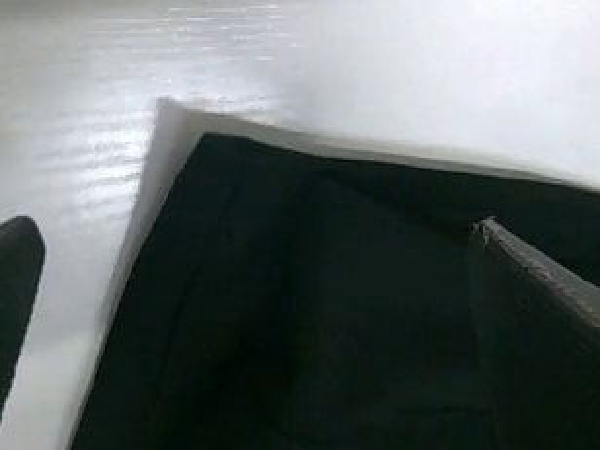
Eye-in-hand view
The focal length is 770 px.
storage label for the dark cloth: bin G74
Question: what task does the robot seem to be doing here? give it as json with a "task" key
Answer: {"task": "handling a piece of dark cloth"}

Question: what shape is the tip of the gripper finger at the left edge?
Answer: rounded and tapered

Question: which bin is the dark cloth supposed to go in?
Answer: it should go in bin G74.

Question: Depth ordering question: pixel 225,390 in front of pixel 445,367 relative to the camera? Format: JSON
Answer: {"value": true}

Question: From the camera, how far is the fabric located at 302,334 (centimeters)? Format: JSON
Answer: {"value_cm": 22.5}

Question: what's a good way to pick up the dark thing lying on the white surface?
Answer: pinch it gently by an edge

